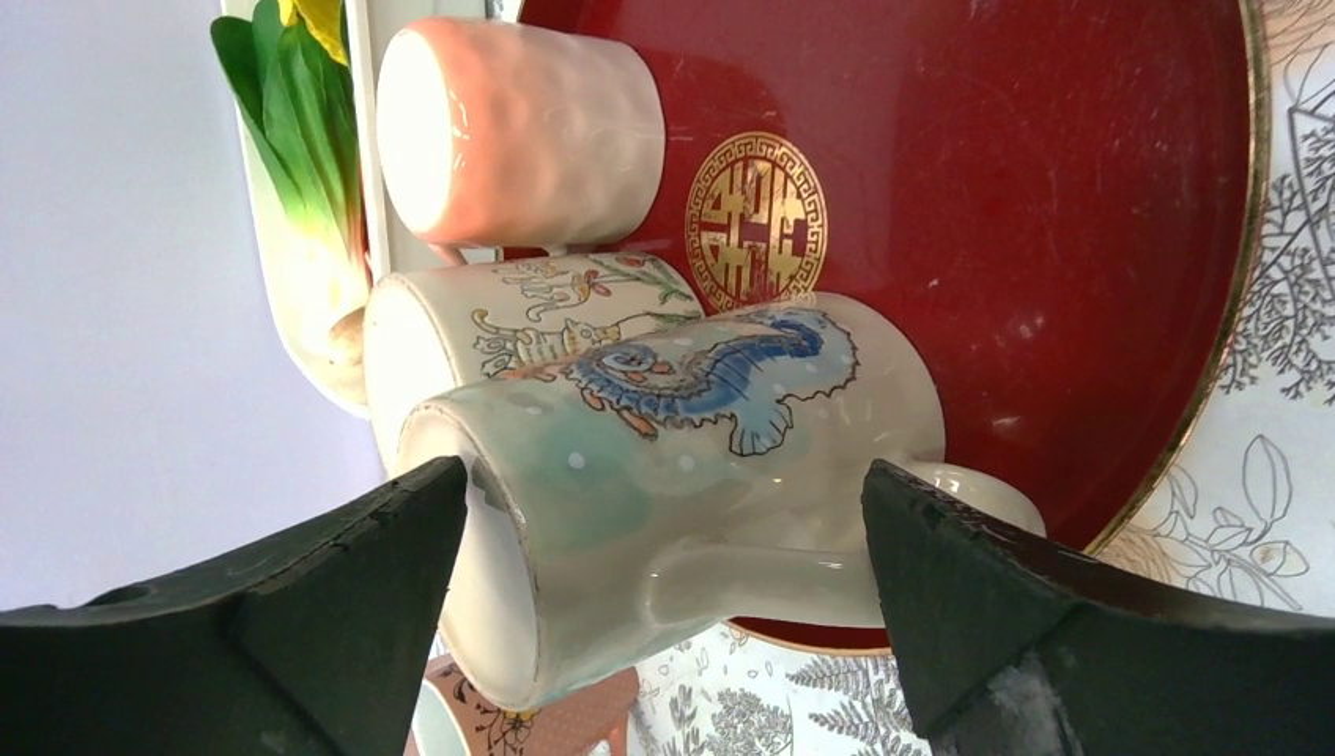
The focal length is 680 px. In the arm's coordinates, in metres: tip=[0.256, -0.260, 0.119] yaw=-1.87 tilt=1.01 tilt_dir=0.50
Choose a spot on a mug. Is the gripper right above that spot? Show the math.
Mug: at (669, 452)
Going straight down, the gripper lands at: (660, 470)
Error right in the picture: about 0.003 m
Error up in the picture: about 0.004 m
Picture right, in the arm's axes = (cos(yaw), sin(yaw)) = (cos(-1.87), sin(-1.87)) = (-0.295, -0.956)
Picture up, in the arm's axes = (-sin(yaw), cos(yaw)) = (0.956, -0.295)
Move = error right * picture right + error up * picture up = 0.003 * (-0.295, -0.956) + 0.004 * (0.956, -0.295) = (0.003, -0.004) m
Goal = tip + move = (0.256, -0.260) + (0.003, -0.004) = (0.259, -0.264) m
Distance to move = sqrt(0.003^2 + (-0.004)^2) = 0.005 m
Lined up (within 0.02 m)? 0.005 < 0.02, so yes
